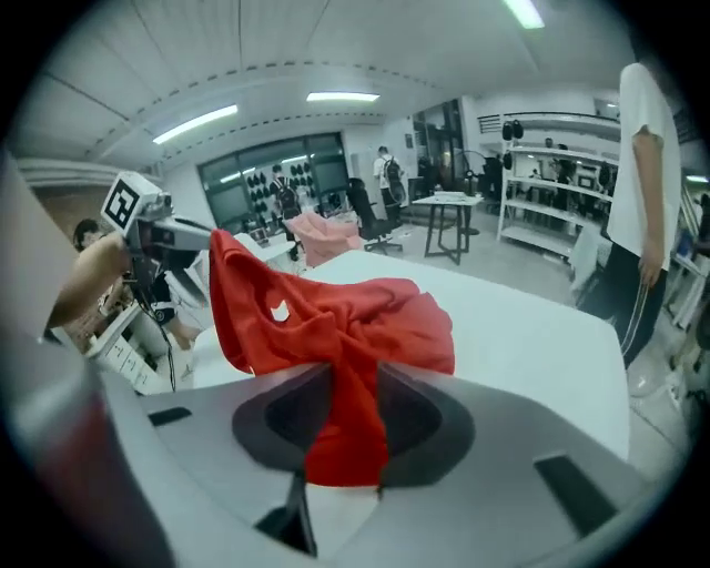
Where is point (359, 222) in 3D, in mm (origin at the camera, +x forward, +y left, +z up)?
(2202, -91, 789)

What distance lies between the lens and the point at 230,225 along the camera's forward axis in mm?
3373

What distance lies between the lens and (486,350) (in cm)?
20.8

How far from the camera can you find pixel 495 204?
266.1 centimetres

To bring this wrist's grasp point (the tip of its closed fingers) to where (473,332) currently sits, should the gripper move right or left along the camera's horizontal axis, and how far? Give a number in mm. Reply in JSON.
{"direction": "right", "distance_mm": 211}

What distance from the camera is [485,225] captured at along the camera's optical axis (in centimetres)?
282.7

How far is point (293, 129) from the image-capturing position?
2956 millimetres

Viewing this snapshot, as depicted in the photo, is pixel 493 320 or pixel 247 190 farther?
pixel 247 190

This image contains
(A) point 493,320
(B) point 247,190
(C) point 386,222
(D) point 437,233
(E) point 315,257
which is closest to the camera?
(A) point 493,320

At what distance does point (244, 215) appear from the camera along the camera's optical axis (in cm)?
346.4

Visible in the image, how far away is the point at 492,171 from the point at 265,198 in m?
4.903

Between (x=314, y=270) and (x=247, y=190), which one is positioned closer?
(x=314, y=270)

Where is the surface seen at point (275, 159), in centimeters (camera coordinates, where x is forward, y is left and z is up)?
(328.2, 185.6, 290.6)

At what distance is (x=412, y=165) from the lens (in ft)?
14.615

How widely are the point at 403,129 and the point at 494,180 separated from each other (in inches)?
126.67

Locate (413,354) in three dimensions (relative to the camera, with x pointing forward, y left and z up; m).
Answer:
(0.102, -0.040, -0.049)

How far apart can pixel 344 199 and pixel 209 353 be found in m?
4.800

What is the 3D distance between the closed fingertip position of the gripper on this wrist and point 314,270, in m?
0.489

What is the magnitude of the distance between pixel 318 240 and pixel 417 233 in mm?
2149

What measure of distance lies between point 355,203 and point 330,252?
31.51 inches

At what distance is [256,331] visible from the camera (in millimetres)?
109

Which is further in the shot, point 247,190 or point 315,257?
point 247,190

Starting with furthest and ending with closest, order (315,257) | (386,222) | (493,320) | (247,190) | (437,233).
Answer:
(247,190)
(437,233)
(386,222)
(315,257)
(493,320)

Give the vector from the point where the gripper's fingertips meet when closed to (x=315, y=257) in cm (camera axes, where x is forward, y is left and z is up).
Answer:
(170.2, 40.8, 30.2)

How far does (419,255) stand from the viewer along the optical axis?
2.245 meters

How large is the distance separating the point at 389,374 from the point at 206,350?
459 mm
